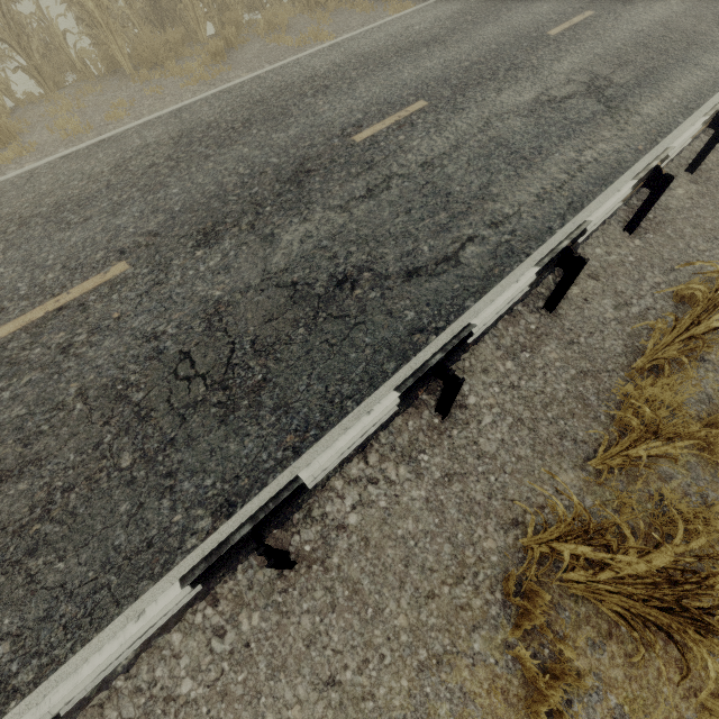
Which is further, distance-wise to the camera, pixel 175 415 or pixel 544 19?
pixel 544 19

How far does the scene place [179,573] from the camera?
10.0ft

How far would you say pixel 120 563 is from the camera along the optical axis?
3.08 meters

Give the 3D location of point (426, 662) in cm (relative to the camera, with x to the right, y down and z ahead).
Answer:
(53, 239, 283)

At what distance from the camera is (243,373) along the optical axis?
3.93 m

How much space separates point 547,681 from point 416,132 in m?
7.19

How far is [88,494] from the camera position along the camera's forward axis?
333cm

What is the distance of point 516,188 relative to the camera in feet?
17.7

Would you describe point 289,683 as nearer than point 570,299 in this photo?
Yes

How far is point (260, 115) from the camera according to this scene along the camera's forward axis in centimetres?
666

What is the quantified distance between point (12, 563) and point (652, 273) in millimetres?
7617

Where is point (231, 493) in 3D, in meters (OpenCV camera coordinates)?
(-1.19, 1.25, 3.35)

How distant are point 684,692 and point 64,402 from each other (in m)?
6.04

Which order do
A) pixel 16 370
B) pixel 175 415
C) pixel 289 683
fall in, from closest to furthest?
pixel 289 683
pixel 175 415
pixel 16 370

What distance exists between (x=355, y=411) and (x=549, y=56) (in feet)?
28.5

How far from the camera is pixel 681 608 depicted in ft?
6.34

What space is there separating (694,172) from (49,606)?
979 cm

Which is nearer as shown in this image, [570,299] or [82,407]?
[82,407]

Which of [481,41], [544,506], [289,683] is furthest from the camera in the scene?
[481,41]

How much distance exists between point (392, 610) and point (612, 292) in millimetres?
4506

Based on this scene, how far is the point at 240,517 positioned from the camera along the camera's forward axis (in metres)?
3.26

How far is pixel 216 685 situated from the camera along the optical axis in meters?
2.80

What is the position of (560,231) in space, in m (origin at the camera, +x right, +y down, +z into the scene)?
(2.78, -1.77, 4.98)
